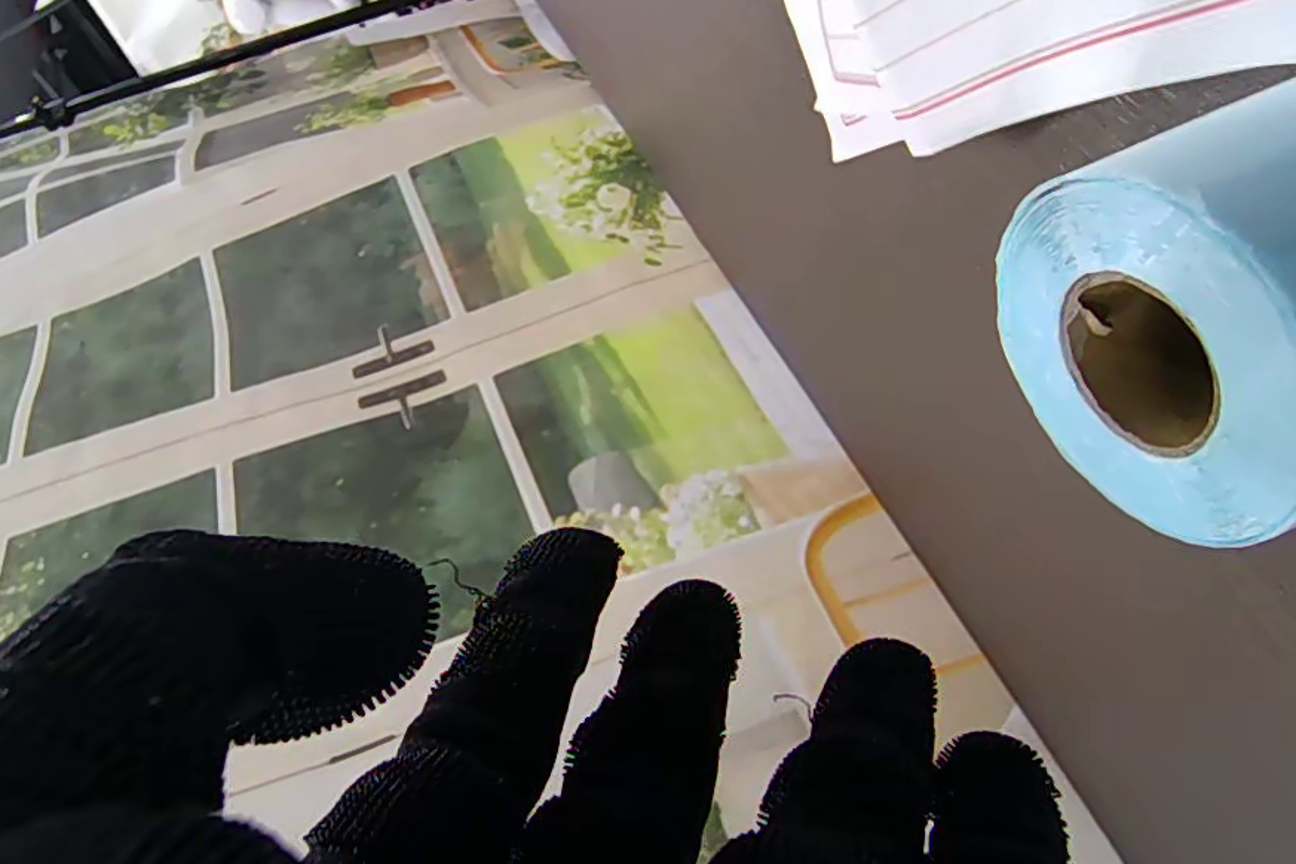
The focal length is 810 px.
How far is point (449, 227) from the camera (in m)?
0.76
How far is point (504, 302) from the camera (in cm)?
68.7
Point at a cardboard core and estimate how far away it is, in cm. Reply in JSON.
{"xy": [1140, 362], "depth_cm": 18.2}
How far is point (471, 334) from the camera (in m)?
0.67
